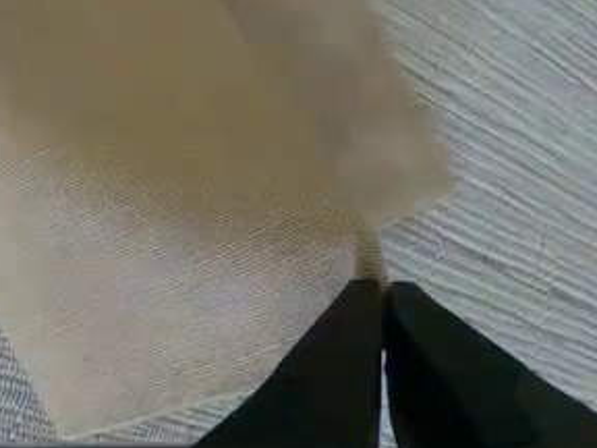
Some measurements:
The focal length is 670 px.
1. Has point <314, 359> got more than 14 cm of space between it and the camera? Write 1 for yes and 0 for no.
0
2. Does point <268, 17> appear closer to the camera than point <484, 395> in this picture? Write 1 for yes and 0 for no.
0
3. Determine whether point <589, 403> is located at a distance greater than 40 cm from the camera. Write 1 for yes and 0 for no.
0
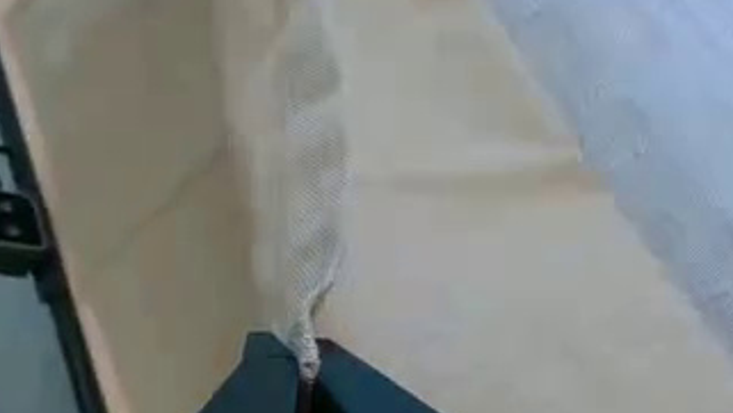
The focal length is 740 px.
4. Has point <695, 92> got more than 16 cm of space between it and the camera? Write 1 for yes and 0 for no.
1
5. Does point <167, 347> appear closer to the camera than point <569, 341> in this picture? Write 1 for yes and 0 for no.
0
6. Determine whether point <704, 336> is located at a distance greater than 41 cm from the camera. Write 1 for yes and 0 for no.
0
